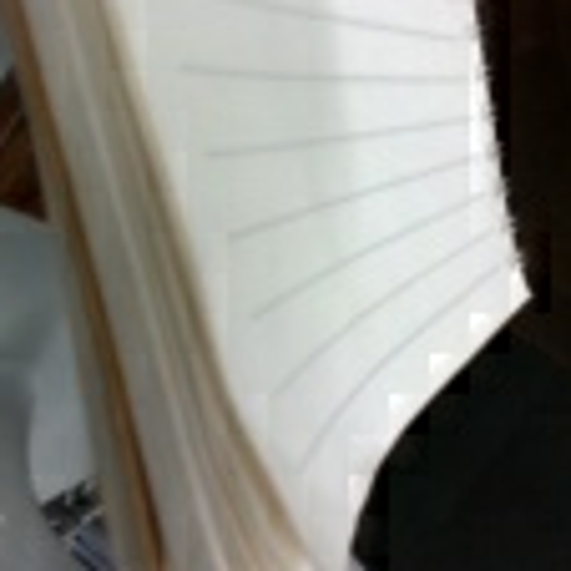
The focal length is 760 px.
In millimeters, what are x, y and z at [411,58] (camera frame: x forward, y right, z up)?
(135, 22, 40)

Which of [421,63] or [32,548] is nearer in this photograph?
[421,63]

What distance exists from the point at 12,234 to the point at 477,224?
0.754 ft

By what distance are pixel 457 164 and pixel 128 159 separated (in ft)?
0.321

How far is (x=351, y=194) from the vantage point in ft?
0.348

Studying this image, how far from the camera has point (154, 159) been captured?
0.214 feet

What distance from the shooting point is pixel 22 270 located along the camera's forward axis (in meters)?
0.344

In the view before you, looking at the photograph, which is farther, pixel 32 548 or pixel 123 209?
pixel 32 548

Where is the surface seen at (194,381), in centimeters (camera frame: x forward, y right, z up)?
(6.9, -0.8, -0.9)

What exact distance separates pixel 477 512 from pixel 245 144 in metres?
0.630

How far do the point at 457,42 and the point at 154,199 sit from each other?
0.112 metres

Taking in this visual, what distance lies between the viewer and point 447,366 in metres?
0.111

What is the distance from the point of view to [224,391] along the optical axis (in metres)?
0.069

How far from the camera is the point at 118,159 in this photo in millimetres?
65

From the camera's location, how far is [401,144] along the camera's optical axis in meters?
0.122

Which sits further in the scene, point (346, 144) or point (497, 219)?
point (497, 219)

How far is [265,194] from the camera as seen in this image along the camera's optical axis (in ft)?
0.280

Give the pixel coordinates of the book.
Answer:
[300, 245]
